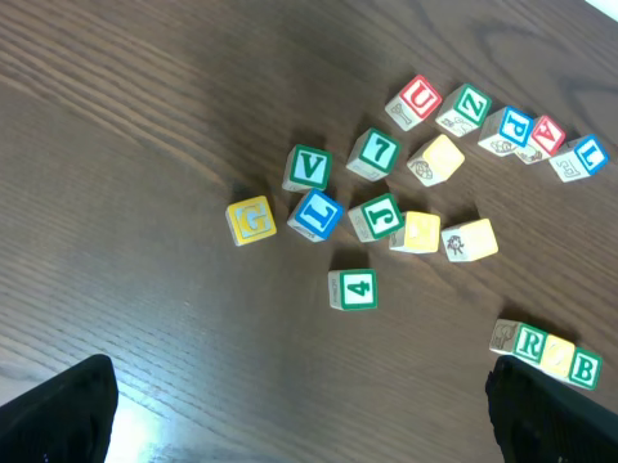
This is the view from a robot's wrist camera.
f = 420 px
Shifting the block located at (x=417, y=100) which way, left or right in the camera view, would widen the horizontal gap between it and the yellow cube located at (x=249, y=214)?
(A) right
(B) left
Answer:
(A) right
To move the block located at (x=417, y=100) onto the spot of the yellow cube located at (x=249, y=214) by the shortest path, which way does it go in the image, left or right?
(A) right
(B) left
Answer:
(B) left
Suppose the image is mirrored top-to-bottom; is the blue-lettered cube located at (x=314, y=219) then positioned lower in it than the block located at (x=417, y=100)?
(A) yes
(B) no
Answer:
(B) no
